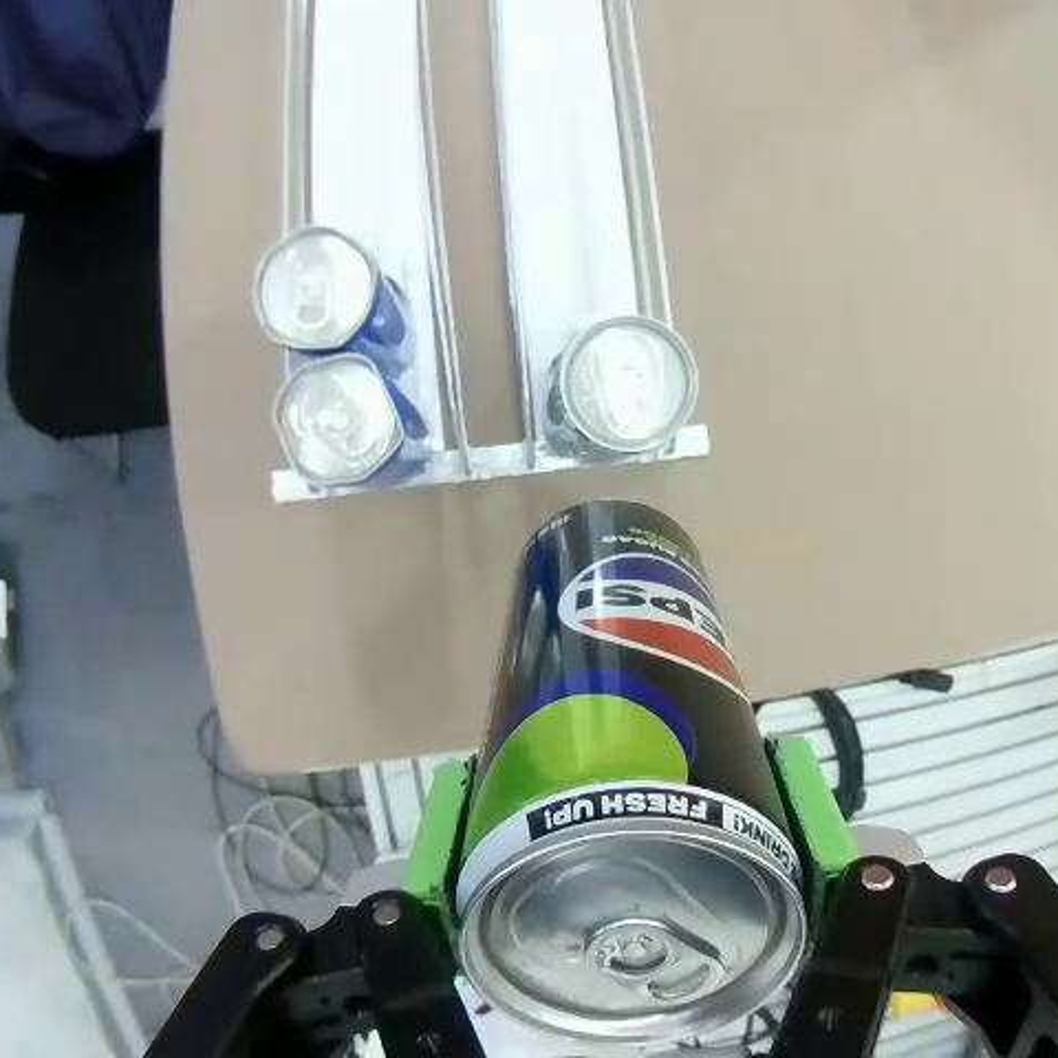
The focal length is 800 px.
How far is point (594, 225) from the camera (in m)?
0.429
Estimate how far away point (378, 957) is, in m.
0.091
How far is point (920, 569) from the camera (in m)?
0.483
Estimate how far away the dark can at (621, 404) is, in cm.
31.2
